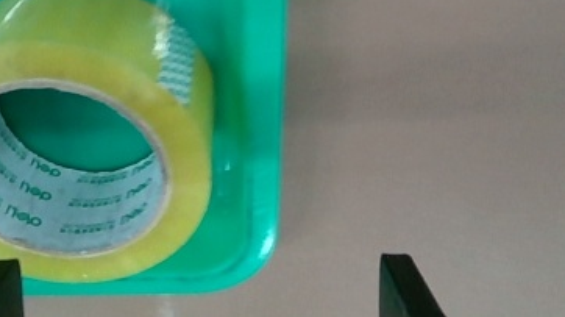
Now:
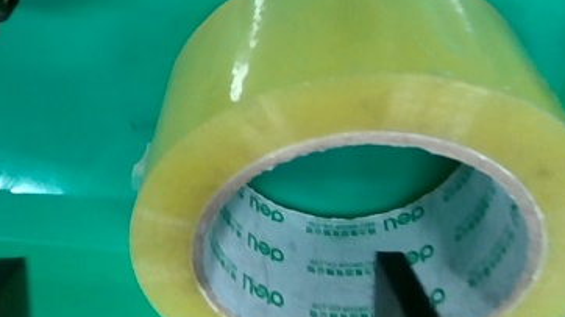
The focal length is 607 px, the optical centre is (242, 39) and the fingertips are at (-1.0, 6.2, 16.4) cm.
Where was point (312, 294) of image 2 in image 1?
[66, 219]
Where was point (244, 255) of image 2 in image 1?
[13, 194]
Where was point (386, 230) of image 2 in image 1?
[132, 175]
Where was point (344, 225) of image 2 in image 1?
[106, 176]
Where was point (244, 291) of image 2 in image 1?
[6, 215]
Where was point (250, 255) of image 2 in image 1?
[20, 194]
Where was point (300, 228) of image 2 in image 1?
[72, 180]
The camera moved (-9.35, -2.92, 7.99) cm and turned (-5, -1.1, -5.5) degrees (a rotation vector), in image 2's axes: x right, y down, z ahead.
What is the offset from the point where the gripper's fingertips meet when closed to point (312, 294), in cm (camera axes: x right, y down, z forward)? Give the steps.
Match in image 1: (66, 219)
Lens distortion: small
With the camera's turn undone = (66, 219) rotated by (5, 1.1, 5.5) degrees = (69, 145)
Shift in x = 69 - 312 = -243 px
Pixels from centre = 69 - 242 = -173 px
Depth = (focal length * move right - pixels from centre * move ahead) / shift = (607 * (-9.35) - (-173) * 7.99) / (-243) = (-5675.45 - (-1382.27)) / (-243) = -4293.18 / (-243) = 17.7 cm
Right of the camera = (x - centre x) * depth / focal length = (312 - 242) * 17.7 / 607 = 2.0 cm
Down from the camera = (y - centre y) * depth / focal length = (294 - 39) * 17.7 / 607 = 7.4 cm
Offset = (right, down, depth) - fingertips = (2.0, 7.4, 17.7) - (-1.0, 6.2, 16.4) = (3.0, 1.2, 1.3) cm
Between the fingers? maybe
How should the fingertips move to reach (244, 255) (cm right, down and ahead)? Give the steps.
Match in image 1: (13, 194)
Lens distortion: small
With the camera's turn undone = (13, 194) rotated by (5, 1.1, 5.5) degrees = (19, 116)
Shift in x = 19 - 244 = -225 px
Pixels from centre = 19 - 242 = -223 px
Depth = (focal length * move right - pixels from centre * move ahead) / shift = (607 * (-9.35) - (-223) * 7.99) / (-225) = (-5675.45 - (-1781.77)) / (-225) = -3893.68 / (-225) = 17.3 cm
Right of the camera = (x - centre x) * depth / focal length = (244 - 242) * 17.3 / 607 = 0.1 cm
Down from the camera = (y - centre y) * depth / focal length = (255 - 39) * 17.3 / 607 = 6.2 cm
Offset = (right, down, depth) - fingertips = (0.1, 6.2, 17.3) - (-1.0, 6.2, 16.4) = (1.1, 0.0, 0.9) cm
Between the fingers? maybe
